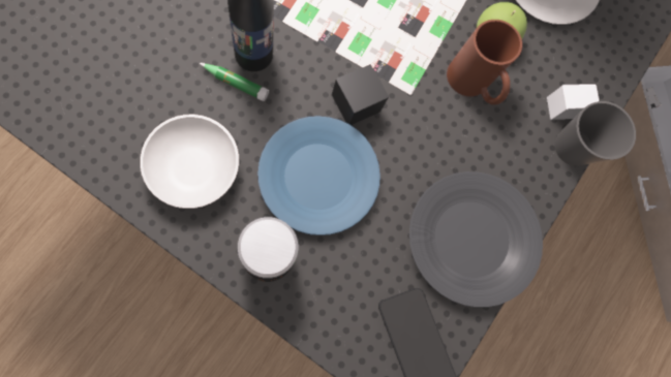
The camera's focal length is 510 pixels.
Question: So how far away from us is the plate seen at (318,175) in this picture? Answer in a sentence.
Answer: Looking through the camera, the plate seen at (318,175) is about 0.752 m away.

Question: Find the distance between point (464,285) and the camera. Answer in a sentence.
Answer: Point (464,285) has a depth from the camera of 0.736 m.

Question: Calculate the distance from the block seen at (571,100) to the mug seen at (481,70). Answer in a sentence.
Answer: distance from the block seen at (571,100) to the mug seen at (481,70) is roughly 0.157 m

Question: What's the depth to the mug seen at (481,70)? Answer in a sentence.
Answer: The depth at the mug seen at (481,70) is 0.738 m.

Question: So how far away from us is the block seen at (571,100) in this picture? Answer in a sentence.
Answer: Relative to the camera, the block seen at (571,100) sits at a depth of 0.785 m.

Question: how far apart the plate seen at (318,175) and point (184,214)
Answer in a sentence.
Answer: Measured point to point, the plate seen at (318,175) and point (184,214) are 0.203 m apart.

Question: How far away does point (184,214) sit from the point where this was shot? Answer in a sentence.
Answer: Looking through the camera, point (184,214) is about 0.717 m away.

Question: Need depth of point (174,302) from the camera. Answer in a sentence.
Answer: From the lens, point (174,302) is about 1.565 m away.

